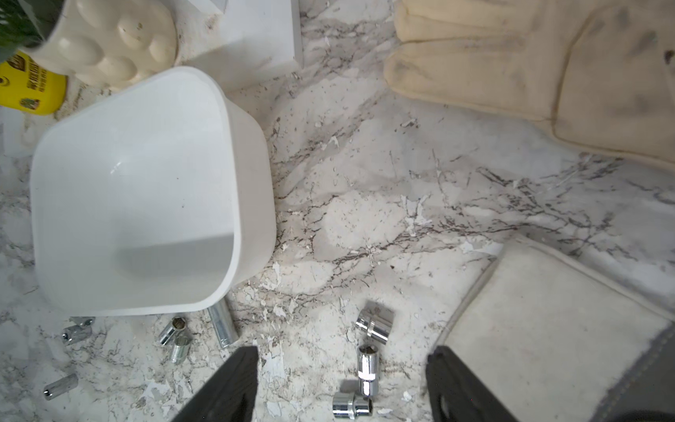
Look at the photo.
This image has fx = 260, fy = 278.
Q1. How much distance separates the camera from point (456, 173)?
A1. approximately 19.0cm

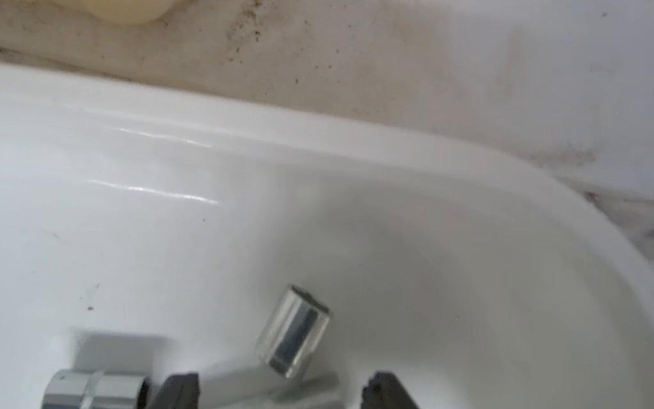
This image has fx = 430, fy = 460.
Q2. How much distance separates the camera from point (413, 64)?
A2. approximately 12.3cm

